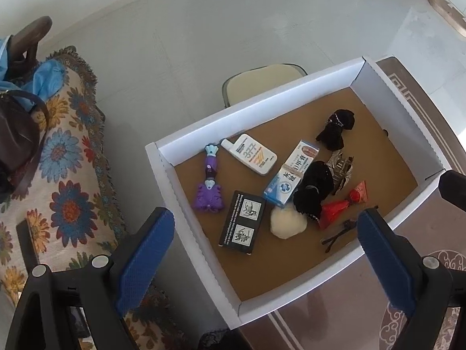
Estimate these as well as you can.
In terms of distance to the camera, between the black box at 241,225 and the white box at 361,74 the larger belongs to the white box.
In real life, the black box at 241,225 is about 99 mm long.
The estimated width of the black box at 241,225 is 57 mm.
